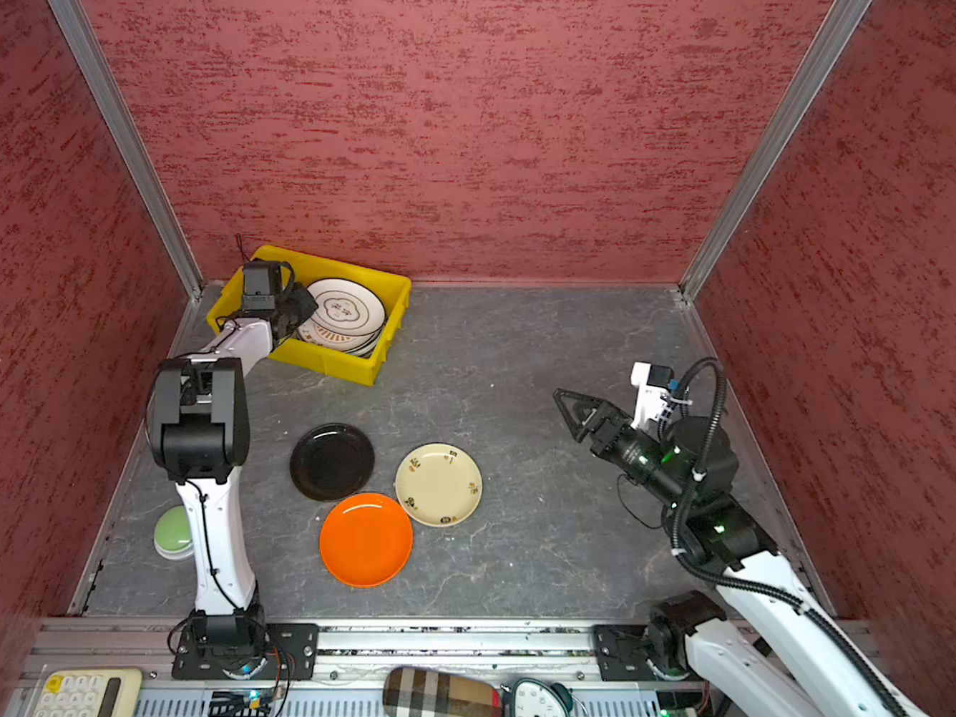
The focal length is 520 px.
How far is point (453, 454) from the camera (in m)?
0.949
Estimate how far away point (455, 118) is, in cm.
95.7
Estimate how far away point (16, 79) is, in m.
0.717
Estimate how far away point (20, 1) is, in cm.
73.6
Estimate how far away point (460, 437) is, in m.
0.985
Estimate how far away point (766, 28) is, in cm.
85.4
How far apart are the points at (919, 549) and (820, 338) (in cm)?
33.8
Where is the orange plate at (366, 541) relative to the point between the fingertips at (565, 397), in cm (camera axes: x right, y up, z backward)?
-29.9, -24.5, -9.0
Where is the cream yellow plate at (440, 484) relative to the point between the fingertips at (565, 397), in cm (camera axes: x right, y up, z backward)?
-17.6, -17.4, -16.1
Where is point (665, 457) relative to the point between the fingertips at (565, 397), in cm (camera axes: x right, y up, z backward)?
7.3, -5.1, 15.2
